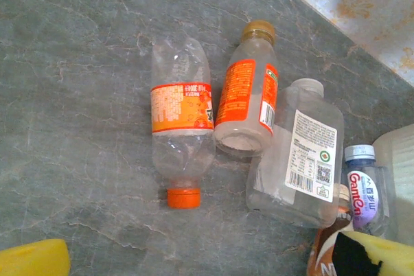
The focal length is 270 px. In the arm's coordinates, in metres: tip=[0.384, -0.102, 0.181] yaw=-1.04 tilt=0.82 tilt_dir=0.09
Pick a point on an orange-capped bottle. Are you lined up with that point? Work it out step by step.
Orange-capped bottle: pixel (181, 135)
Where the gripper would land if it went straight down: (124, 230)
Offset right in the image ≈ 0.036 m
Offset up in the image ≈ 0.079 m
Image right, in the arm's axes = (cos(yaw), sin(yaw)) = (cos(-1.04), sin(-1.04)) = (0.506, -0.862)
Image up, in the arm's axes = (-sin(yaw), cos(yaw)) = (0.862, 0.506)
Move = offset right * image right + offset up * image up = 0.036 * (0.506, -0.862) + 0.079 * (0.862, 0.506) = (0.086, 0.009) m
New position = tip + move = (0.384, -0.102) + (0.086, 0.009) = (0.470, -0.093) m
Length of the move = sqrt(0.086^2 + 0.009^2) = 0.086 m
Lined up (within 0.02 m)? 0.086 >= 0.02, so no
